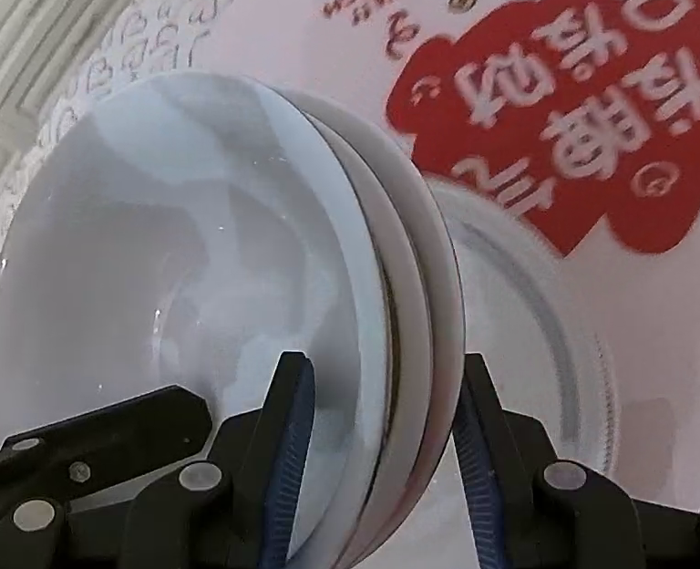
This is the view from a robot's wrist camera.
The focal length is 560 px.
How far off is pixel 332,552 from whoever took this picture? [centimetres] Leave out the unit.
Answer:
9.4
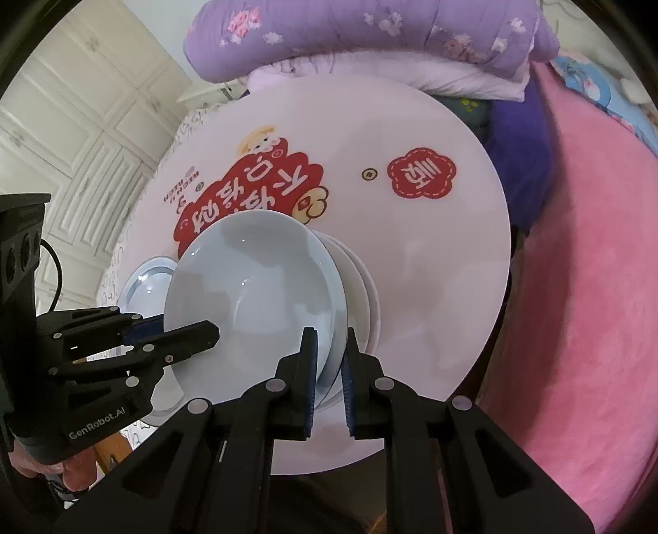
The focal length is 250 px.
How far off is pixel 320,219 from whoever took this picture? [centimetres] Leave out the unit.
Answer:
25.6
